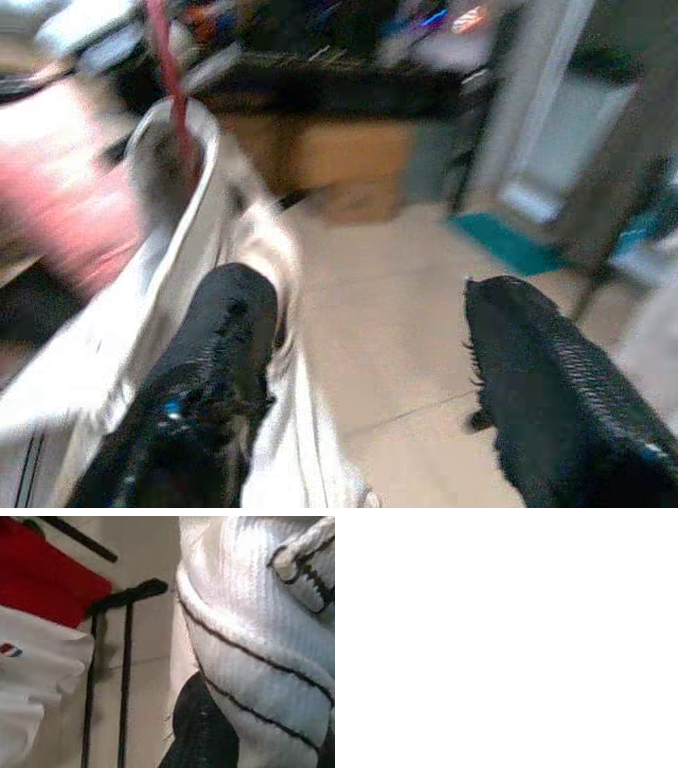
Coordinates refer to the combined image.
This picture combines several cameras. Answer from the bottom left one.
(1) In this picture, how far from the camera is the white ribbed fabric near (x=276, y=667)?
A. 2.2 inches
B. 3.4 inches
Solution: A
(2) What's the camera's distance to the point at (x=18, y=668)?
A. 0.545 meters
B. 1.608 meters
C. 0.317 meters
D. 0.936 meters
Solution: D
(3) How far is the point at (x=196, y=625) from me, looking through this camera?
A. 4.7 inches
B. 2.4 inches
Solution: B
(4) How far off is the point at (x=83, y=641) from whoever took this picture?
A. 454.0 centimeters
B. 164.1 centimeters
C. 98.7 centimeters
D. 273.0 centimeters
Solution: C
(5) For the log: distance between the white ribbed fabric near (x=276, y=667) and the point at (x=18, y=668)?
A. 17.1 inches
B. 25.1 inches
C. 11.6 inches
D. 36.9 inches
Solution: D
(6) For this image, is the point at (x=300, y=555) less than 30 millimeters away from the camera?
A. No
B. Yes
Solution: A
